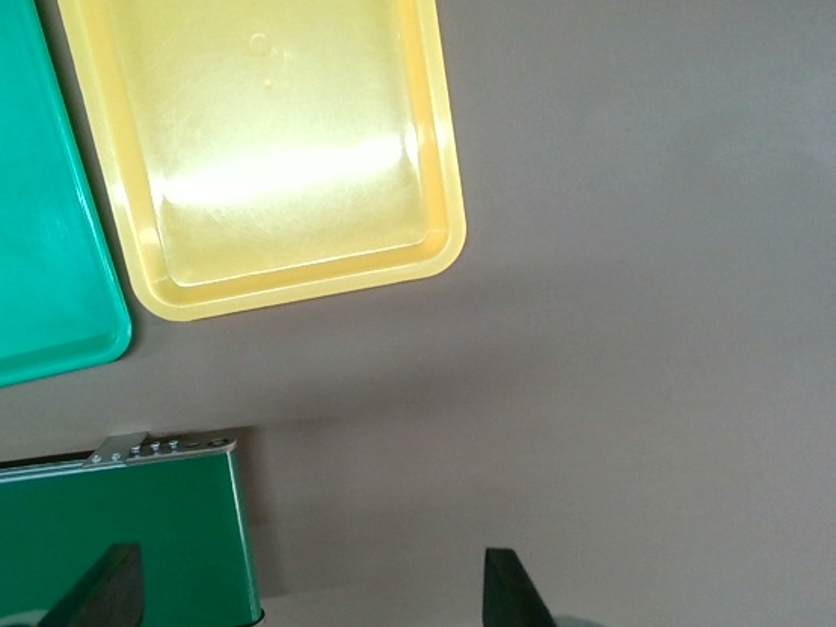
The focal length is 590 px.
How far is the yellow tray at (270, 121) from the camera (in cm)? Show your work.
True span ≈ 26.4 cm
Opposite edges: (100, 155), (449, 107)
Apparent span = sqrt((449 - 100)^2 + (155 - 107)^2) = 352 px
Distance from the camera = focal length * true span / apparent span = 590 * 26.4 / 352 = 44.2 cm
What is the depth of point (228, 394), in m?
0.500
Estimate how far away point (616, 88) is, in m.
0.468
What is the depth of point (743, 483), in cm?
54.9
